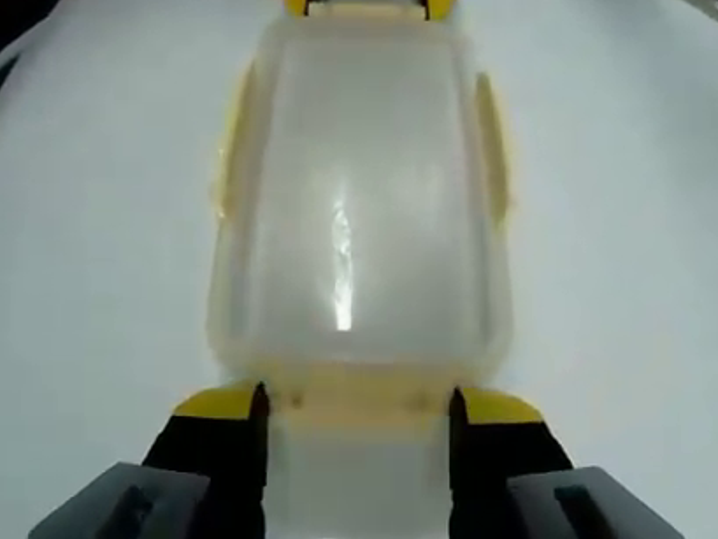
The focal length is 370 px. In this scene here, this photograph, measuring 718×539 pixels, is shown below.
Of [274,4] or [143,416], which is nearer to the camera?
[143,416]

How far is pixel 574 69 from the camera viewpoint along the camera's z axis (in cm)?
16.9

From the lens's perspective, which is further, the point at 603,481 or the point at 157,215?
the point at 157,215

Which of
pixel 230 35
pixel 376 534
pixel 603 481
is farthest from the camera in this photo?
pixel 230 35

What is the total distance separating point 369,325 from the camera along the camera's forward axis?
133mm

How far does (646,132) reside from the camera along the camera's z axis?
6.31 inches

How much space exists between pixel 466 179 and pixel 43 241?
0.205 meters

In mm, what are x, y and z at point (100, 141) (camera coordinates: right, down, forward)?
(-134, -62, 151)

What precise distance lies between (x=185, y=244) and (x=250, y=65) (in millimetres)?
96

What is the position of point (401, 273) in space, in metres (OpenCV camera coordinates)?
(0.016, 0.001, 0.137)

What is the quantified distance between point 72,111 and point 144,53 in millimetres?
56

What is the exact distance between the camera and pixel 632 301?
0.448 feet

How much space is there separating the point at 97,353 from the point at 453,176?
0.168 meters

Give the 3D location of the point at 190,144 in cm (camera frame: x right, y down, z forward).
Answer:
(-7.7, -5.5, 15.0)

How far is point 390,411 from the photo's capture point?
124mm

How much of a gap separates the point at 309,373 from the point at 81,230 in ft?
0.408

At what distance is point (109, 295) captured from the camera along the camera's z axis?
0.133m

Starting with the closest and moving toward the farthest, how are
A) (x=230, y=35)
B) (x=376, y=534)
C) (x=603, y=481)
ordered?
(x=603, y=481) < (x=376, y=534) < (x=230, y=35)

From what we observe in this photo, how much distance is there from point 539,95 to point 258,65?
0.146 meters

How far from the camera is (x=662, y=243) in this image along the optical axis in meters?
0.143

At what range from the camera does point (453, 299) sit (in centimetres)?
13.5

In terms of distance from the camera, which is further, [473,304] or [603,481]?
[473,304]

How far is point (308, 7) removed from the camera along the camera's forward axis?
0.504 ft
